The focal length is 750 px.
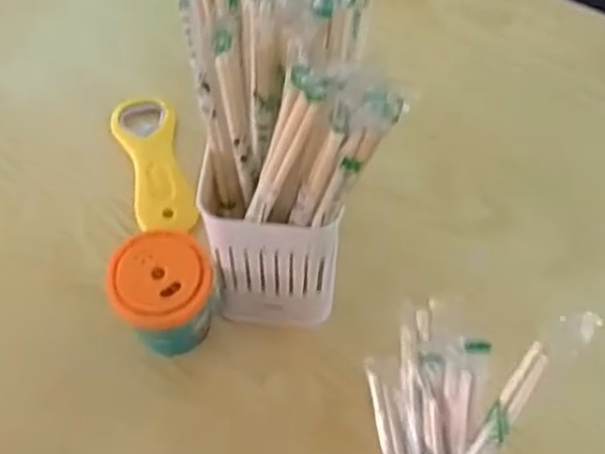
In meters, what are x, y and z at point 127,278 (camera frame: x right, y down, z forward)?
(-0.100, 0.029, 0.421)

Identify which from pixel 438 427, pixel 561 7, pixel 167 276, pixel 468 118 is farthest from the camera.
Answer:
pixel 561 7

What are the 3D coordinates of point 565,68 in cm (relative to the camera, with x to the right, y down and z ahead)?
(20.0, -12.2, 58.1)

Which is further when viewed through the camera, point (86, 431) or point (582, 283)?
point (582, 283)

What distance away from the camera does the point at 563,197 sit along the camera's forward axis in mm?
529

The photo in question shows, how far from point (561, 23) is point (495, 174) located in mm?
159

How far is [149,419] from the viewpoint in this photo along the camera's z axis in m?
0.446

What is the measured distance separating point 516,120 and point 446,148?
0.060 metres

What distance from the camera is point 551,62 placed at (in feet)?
1.926

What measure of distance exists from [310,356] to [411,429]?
14.1cm

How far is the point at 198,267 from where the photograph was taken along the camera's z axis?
427 mm

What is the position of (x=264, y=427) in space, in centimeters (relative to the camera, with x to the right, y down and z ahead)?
(-2.2, 11.9, 44.4)

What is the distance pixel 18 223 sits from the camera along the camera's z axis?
51.3 cm

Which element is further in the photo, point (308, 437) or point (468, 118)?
point (468, 118)

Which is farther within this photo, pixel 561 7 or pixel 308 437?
pixel 561 7

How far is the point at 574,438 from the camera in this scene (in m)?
0.458

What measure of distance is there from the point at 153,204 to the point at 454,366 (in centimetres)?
26.8

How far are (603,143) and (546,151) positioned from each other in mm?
41

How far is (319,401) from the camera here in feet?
1.477

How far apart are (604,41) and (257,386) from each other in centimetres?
38.1

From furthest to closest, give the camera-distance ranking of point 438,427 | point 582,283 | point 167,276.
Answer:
point 582,283 → point 167,276 → point 438,427

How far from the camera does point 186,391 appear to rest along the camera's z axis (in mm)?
455

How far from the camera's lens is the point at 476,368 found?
1.055 ft
